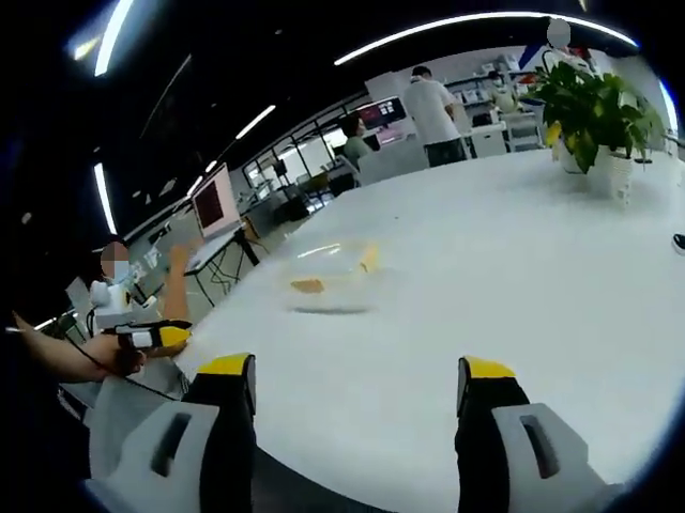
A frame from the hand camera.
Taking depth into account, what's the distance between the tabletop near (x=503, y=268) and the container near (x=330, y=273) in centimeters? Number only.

34.9

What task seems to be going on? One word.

Grasping

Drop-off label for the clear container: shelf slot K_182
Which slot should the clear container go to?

Shelf slot K_182

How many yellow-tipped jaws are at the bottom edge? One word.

Two

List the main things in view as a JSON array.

["white table", "clear container", "potted plant", "gripper jaws", "people", "monitors", "ceiling lights"]

